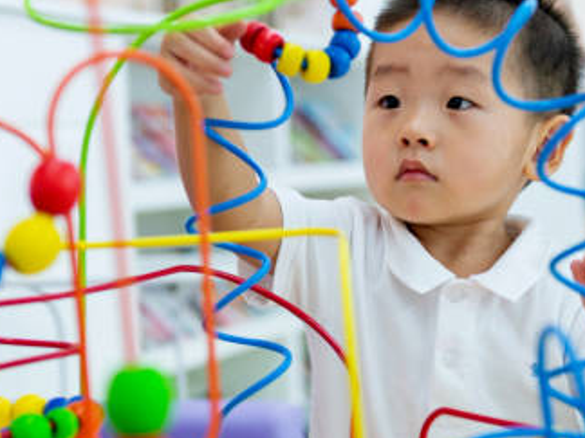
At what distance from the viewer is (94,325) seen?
1.85 meters

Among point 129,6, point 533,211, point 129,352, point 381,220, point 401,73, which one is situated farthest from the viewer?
point 129,6

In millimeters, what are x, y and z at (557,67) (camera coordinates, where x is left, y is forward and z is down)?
(-199, 864, -114)

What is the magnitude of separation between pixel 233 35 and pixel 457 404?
332 millimetres

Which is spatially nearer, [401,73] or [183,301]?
[401,73]

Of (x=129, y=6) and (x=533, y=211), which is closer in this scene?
(x=533, y=211)

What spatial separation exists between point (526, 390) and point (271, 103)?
1.81 metres

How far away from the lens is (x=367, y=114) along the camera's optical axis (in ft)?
2.57

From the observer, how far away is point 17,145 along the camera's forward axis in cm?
176

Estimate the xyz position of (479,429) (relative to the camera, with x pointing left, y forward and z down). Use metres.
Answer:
(-0.13, 0.81, 0.15)

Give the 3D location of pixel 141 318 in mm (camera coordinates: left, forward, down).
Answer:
(307, 2324, 202)

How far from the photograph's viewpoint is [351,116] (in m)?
3.06

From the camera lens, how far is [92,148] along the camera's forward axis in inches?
75.2

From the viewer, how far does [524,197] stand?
1.44m

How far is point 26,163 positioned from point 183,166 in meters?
1.11

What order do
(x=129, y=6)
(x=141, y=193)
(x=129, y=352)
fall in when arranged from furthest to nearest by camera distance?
(x=129, y=6)
(x=141, y=193)
(x=129, y=352)

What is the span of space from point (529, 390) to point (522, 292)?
71 mm

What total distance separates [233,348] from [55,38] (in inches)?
36.1

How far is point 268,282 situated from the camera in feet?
2.91

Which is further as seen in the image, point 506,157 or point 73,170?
point 506,157

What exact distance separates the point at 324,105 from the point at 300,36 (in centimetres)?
48

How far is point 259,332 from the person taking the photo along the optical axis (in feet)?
8.53

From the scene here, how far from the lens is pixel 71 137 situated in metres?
1.92
